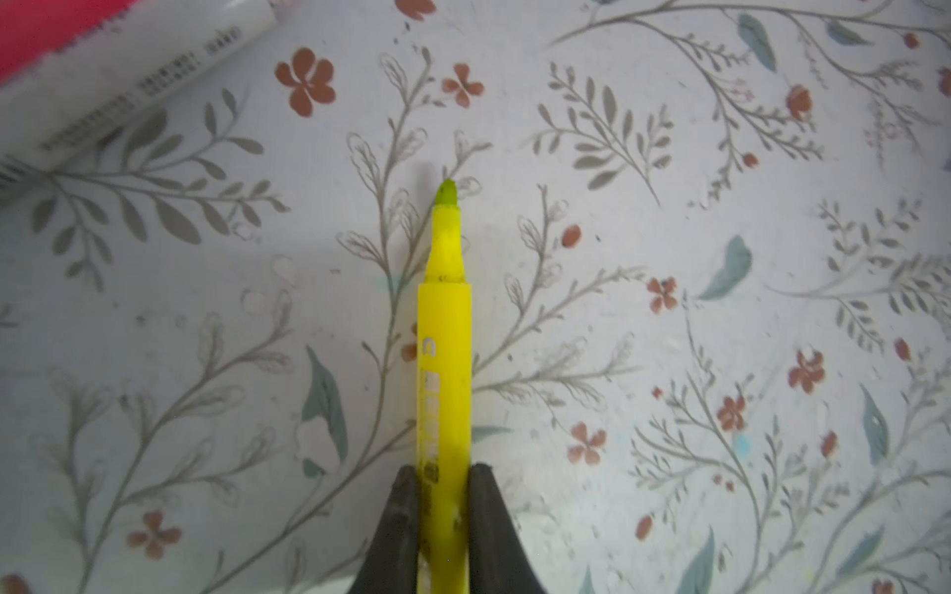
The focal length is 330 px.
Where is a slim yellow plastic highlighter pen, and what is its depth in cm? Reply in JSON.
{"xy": [444, 318], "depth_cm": 8.6}
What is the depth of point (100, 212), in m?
0.087
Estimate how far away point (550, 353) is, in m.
0.108
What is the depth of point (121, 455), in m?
0.088
